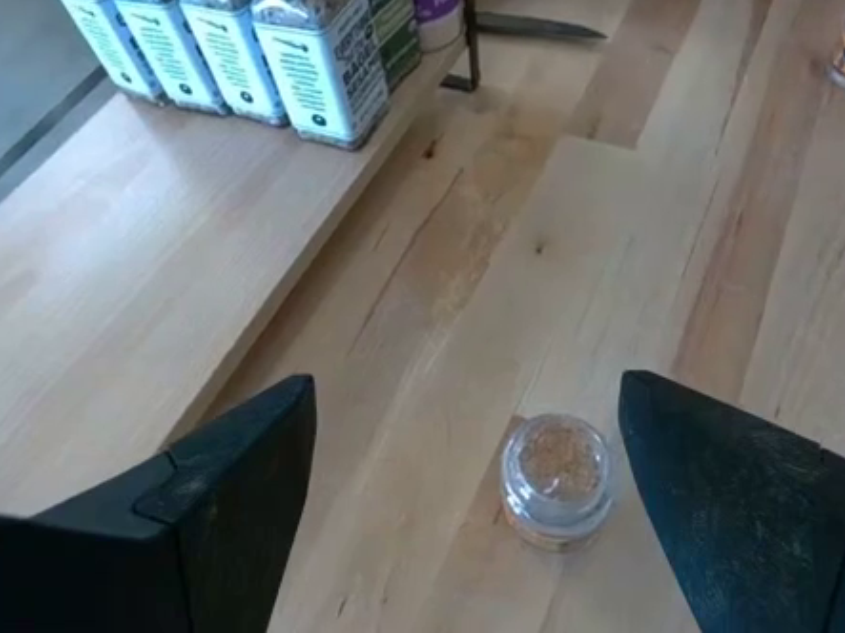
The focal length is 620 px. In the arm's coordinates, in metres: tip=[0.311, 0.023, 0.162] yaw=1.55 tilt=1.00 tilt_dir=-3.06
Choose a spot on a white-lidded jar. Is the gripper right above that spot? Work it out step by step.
White-lidded jar: at (191, 82)
Where the gripper would land: (497, 597)
Gap right in the image: about -0.145 m
Gap up in the image: about 0.251 m
Image right, in the arm's axes = (cos(yaw), sin(yaw)) = (cos(1.55), sin(1.55)) = (0.021, 1.000)
Image up, in the arm's axes = (-sin(yaw), cos(yaw)) = (-1.000, 0.021)
Move = gap right * image right + gap up * image up = -0.145 * (0.021, 1.000) + 0.251 * (-1.000, 0.021) = (-0.254, -0.140) m
Goal = tip + move = (0.311, 0.023) + (-0.254, -0.140) = (0.057, -0.117) m
Length of the move = sqrt((-0.254)^2 + (-0.140)^2) = 0.290 m
Lined up (within 0.02 m)? 0.290 >= 0.02, so no
